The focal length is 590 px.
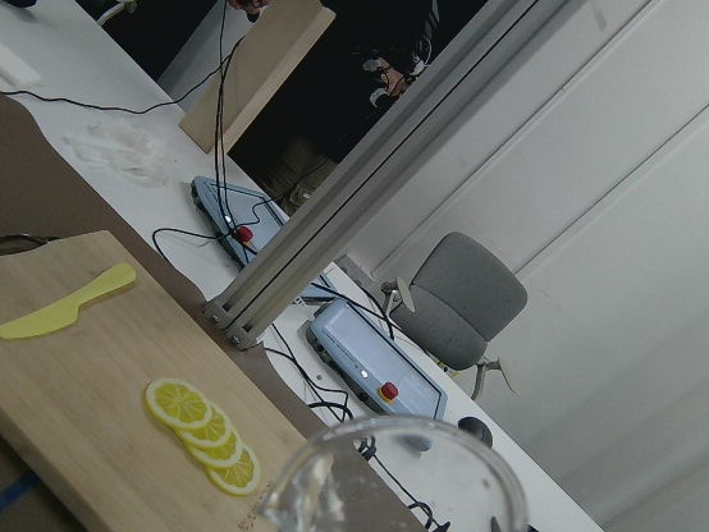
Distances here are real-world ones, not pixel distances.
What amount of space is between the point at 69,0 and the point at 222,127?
1.648ft

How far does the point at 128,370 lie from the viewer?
1.616ft

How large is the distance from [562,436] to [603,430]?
0.171 meters

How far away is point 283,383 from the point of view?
66.2cm

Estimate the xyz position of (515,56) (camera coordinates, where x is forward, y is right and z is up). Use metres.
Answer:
(0.522, 0.140, 0.182)

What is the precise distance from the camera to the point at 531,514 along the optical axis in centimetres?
114.2

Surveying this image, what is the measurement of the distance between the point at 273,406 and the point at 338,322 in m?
0.478

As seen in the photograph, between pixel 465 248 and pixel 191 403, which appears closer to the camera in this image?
pixel 191 403

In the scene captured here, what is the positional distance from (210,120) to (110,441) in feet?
3.134

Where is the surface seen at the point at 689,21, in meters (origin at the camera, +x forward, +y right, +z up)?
(2.127, 1.182, 0.866)

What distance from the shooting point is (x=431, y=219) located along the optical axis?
8.249 feet

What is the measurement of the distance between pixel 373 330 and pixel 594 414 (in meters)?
1.801

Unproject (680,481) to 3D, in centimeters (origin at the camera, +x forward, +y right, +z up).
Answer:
(224.1, 122.6, -81.3)

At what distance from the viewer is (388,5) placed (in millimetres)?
1138

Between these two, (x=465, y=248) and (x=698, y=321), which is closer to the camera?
(x=465, y=248)

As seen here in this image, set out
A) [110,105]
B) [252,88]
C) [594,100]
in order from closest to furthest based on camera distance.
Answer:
[110,105] → [252,88] → [594,100]

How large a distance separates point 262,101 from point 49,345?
0.943 m

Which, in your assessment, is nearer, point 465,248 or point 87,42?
point 87,42

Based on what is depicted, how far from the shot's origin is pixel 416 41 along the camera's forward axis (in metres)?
1.172

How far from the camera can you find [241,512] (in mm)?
470

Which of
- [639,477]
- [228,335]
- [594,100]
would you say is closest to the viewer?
[228,335]

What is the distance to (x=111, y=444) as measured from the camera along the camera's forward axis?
1.409ft

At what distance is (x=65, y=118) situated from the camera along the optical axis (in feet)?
3.177
